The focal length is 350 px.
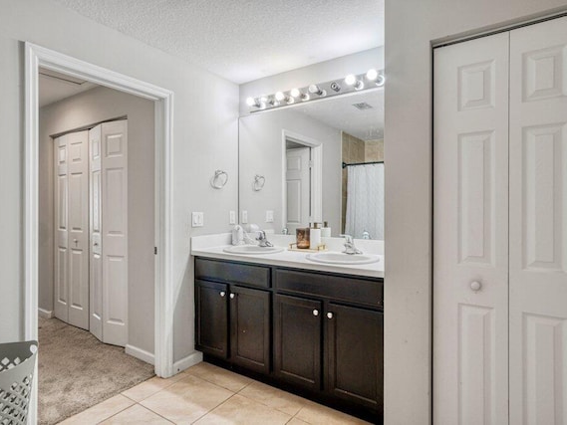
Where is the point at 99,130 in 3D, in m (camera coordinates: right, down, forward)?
(-1.74, -0.77, 3.23)

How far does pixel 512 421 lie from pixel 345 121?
6.78 feet

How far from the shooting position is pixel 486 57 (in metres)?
1.63

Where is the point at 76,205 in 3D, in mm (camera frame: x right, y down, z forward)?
(-2198, -74, 3631)

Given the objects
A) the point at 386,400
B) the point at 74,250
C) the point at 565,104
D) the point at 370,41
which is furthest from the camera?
the point at 74,250

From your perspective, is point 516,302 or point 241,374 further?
point 241,374

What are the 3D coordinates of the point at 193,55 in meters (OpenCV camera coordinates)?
(-0.68, -1.18, 2.61)

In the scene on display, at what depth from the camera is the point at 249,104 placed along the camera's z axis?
3146mm

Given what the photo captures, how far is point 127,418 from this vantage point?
2052mm

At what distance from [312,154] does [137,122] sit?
1.48 metres

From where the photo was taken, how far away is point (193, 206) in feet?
9.17

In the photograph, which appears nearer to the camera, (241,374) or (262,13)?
(262,13)

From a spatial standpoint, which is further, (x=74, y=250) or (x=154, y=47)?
(x=74, y=250)

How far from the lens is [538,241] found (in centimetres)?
153

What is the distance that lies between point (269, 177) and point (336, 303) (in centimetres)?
143

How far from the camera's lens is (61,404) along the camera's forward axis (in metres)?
2.16

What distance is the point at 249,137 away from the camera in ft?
10.6

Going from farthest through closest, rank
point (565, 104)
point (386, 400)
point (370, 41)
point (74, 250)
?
point (74, 250) → point (370, 41) → point (386, 400) → point (565, 104)

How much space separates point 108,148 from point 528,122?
10.2 feet

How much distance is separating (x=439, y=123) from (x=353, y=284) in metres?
0.97

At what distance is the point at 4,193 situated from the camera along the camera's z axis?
1.70 meters

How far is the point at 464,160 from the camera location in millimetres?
1680

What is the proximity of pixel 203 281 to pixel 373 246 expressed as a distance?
134cm
